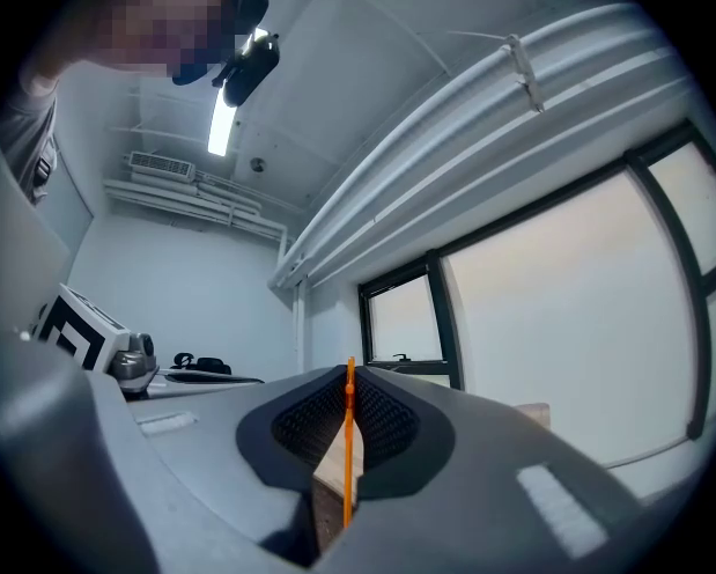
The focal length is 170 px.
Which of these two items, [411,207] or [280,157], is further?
[280,157]

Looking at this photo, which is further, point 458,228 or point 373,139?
point 373,139

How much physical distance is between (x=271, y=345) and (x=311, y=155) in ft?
7.941

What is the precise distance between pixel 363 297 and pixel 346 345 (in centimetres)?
53.3

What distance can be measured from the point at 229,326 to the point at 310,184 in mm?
2123

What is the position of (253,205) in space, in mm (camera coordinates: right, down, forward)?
(-1394, -1090, 2014)

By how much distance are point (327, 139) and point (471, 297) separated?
2.075 meters

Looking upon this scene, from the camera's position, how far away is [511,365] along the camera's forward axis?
2.623 feet

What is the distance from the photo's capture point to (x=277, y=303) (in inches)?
91.19

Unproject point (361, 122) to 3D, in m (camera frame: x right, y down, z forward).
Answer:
(0.035, -1.690, 1.393)

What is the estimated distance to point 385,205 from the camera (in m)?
1.067

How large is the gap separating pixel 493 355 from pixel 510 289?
428mm

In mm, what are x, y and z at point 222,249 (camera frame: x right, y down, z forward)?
(-1853, -512, 2019)

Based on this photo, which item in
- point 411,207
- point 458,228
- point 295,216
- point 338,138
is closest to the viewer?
point 458,228

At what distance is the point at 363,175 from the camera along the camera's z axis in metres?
0.850

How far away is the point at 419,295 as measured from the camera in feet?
4.570

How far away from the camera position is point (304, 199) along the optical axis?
7.742 ft

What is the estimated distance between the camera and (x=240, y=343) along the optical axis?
6.128 ft

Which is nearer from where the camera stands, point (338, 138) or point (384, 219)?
point (384, 219)

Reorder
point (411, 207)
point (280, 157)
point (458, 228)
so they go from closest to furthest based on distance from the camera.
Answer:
point (458, 228) < point (411, 207) < point (280, 157)

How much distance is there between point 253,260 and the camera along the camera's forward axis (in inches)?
89.19

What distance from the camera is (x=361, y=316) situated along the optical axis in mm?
1821

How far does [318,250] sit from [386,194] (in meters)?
0.810
